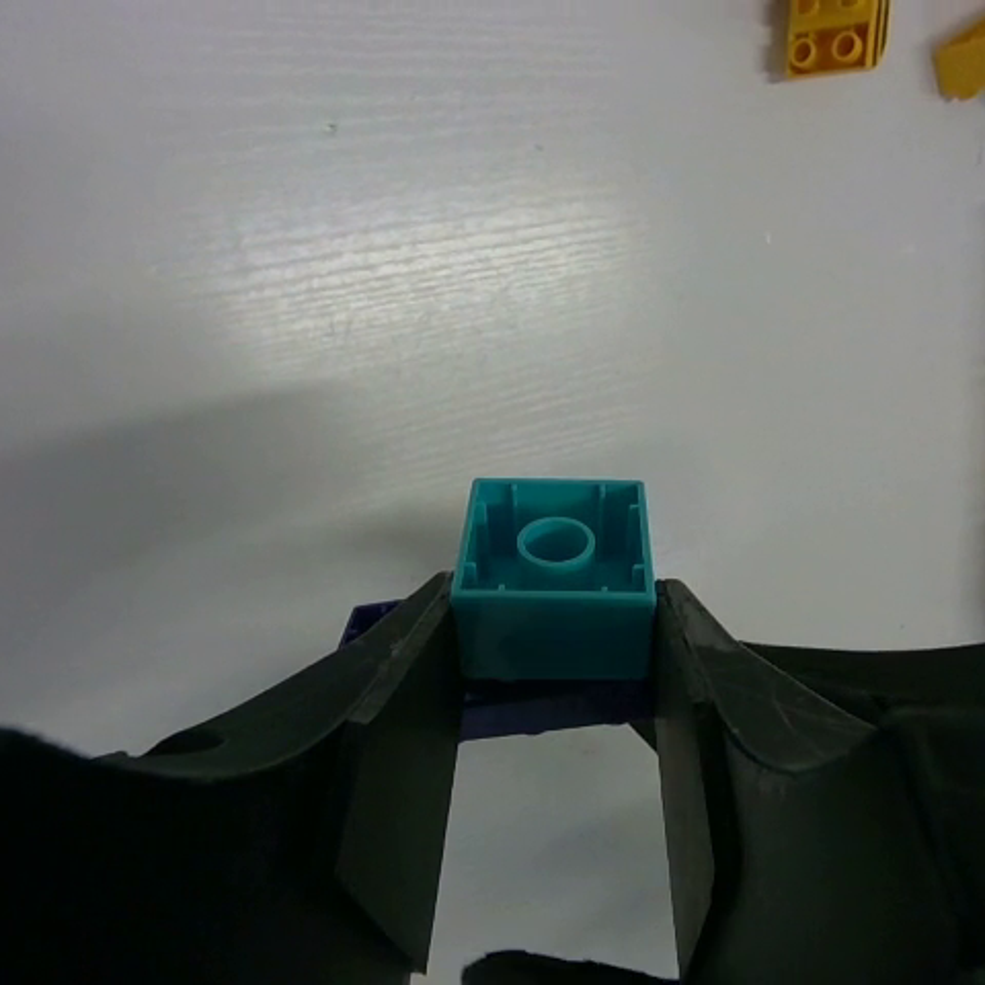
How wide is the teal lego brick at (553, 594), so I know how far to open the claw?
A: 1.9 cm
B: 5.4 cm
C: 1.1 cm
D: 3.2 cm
D: 3.2 cm
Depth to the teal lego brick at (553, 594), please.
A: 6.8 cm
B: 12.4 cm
B: 12.4 cm
